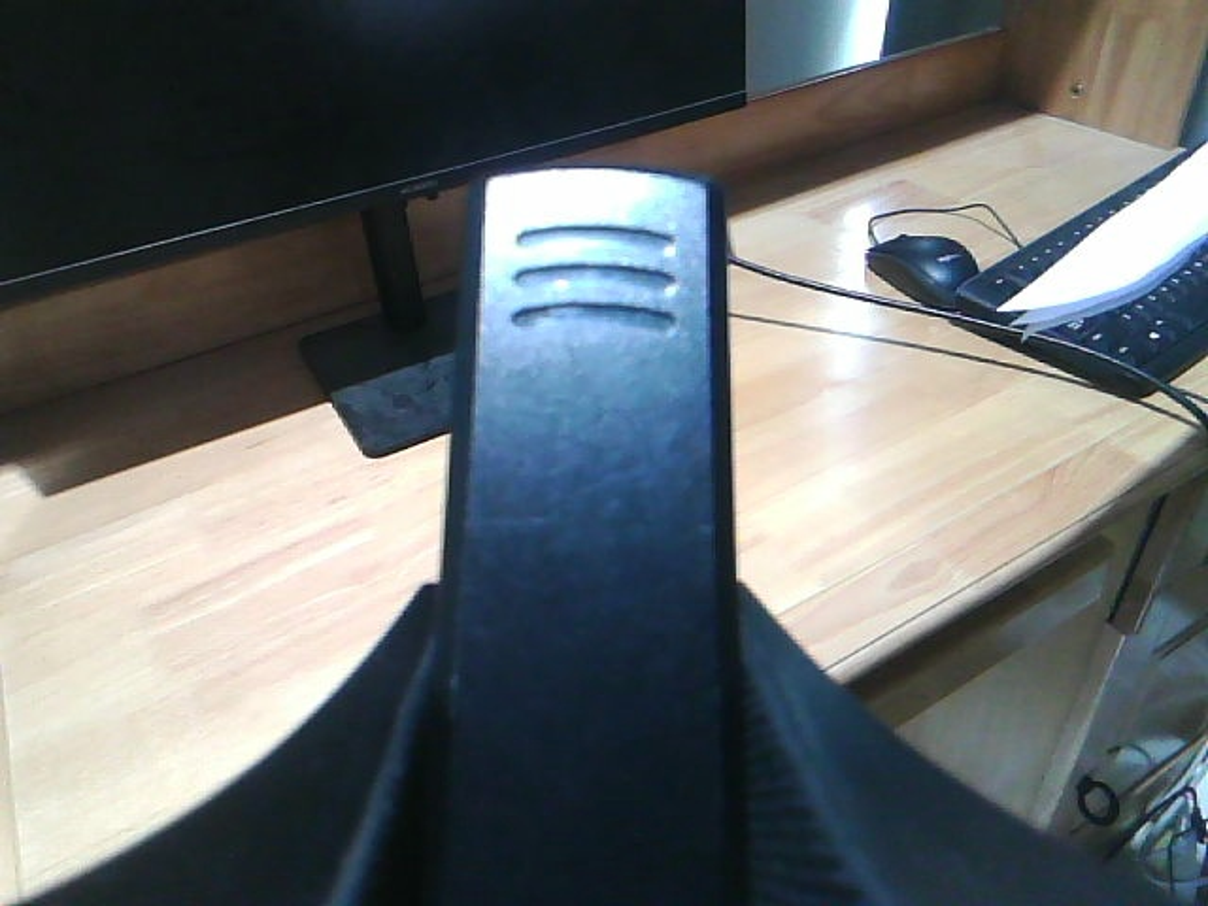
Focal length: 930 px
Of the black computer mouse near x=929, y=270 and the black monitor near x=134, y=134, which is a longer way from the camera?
the black computer mouse
